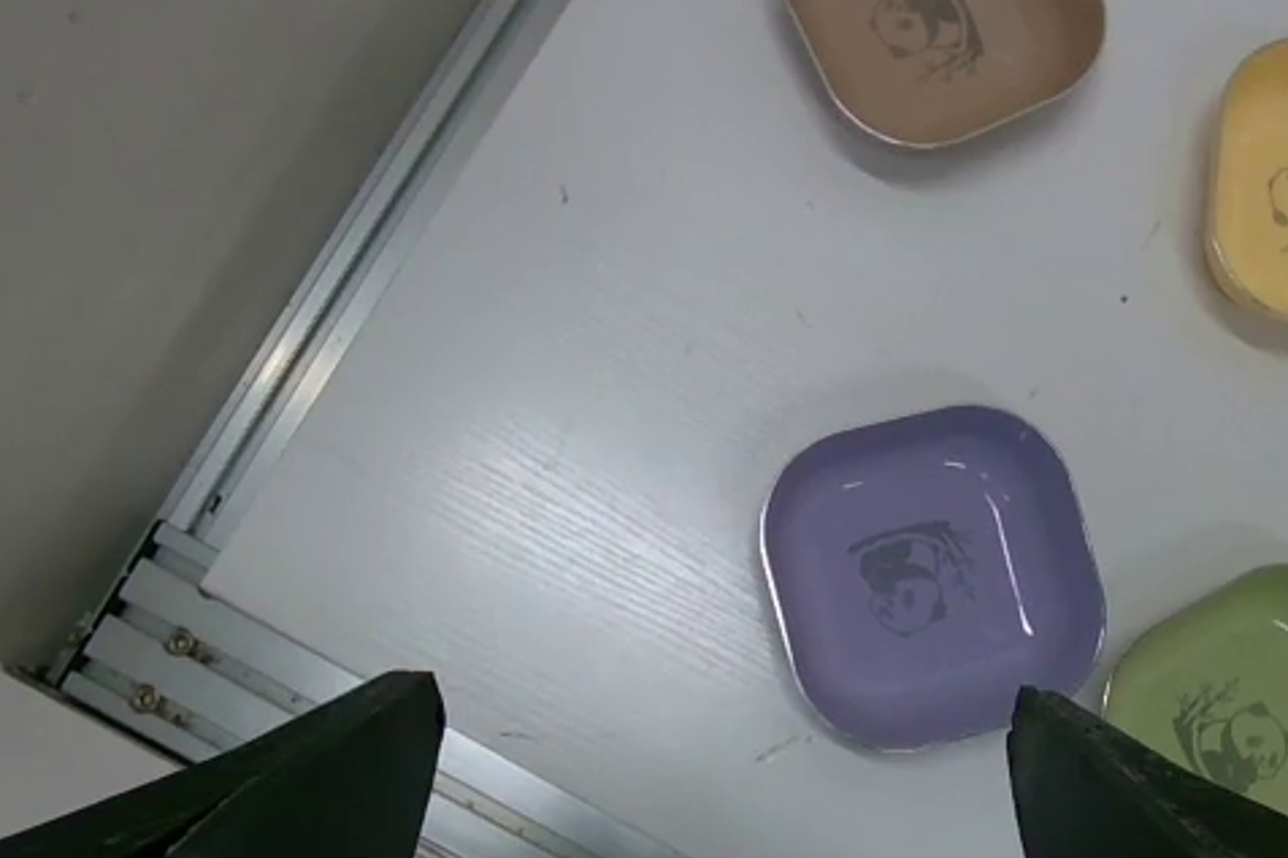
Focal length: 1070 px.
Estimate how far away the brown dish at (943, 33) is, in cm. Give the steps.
Physical size ~ 14.5 cm
Edge pixels: (805, 37), (1102, 37)
Size in pixels = 1102 - 805 = 297 px
Distance = focal length * physical size / size in pixels = 1070 * 14.5 / 297 = 52.2 cm
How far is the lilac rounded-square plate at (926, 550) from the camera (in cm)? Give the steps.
Physical size ~ 14.9 cm
Edge pixels: (892, 422), (973, 731)
Size in pixels = sqrt((973 - 892)**2 + (731 - 422)**2) = 319 px
Distance = focal length * physical size / size in pixels = 1070 * 14.9 / 319 = 50.0 cm
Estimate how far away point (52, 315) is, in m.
0.38
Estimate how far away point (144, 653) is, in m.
0.48
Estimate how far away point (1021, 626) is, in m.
0.50
